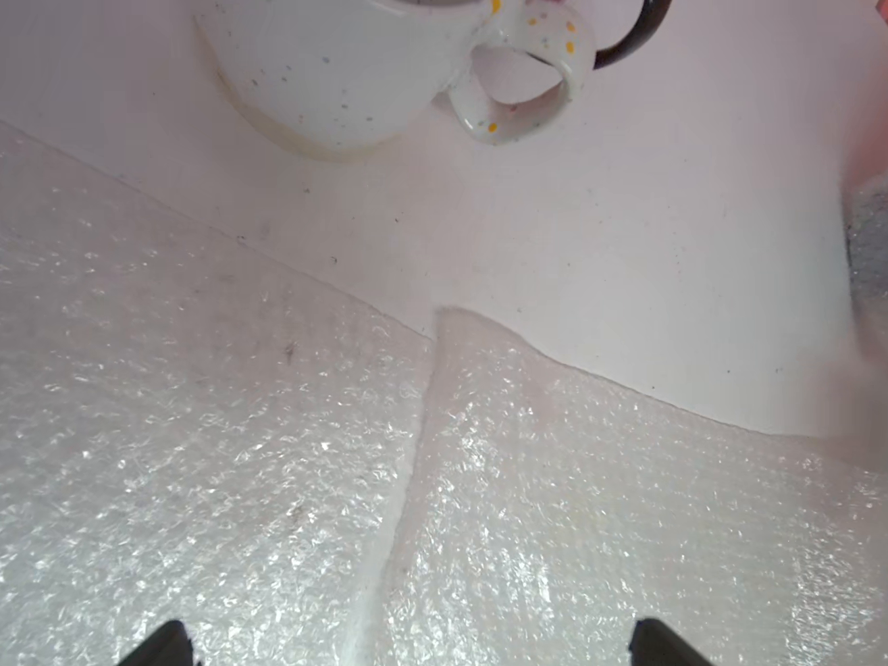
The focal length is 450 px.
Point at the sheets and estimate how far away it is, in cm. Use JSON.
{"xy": [408, 629], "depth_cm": 20.3}
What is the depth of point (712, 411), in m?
0.284
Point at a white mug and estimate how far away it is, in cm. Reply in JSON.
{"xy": [348, 71], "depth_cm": 12.0}
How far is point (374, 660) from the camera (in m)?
0.198
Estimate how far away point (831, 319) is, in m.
0.337
